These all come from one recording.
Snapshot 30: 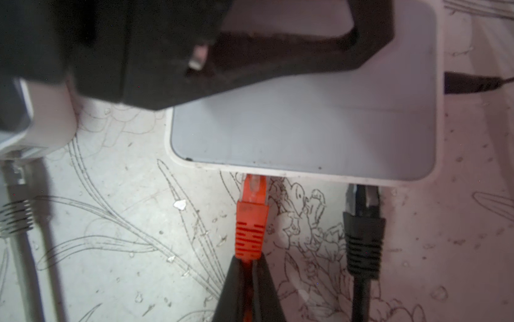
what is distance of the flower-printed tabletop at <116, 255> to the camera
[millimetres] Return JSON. {"estimate_mm": 105}
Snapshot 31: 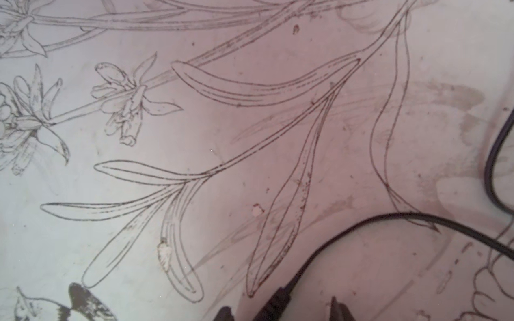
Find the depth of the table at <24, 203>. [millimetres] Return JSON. {"estimate_mm": 131}
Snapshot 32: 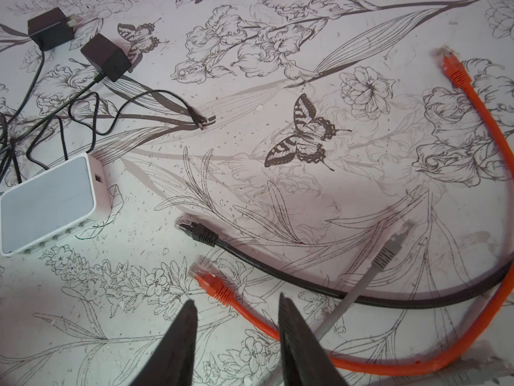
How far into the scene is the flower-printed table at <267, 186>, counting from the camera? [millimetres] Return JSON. {"estimate_mm": 217}
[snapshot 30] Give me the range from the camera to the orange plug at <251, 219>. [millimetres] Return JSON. {"estimate_mm": 86}
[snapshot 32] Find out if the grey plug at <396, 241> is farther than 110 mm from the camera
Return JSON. {"estimate": true}
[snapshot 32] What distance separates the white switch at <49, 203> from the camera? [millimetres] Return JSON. {"estimate_mm": 199}
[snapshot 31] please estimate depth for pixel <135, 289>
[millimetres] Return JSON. {"estimate_mm": 113}
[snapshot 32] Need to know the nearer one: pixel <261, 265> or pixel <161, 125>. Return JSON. {"estimate": "pixel <261, 265>"}
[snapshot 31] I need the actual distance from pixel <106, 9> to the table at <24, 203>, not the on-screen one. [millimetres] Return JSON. {"estimate_mm": 90}
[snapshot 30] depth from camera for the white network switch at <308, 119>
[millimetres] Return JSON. {"estimate_mm": 80}
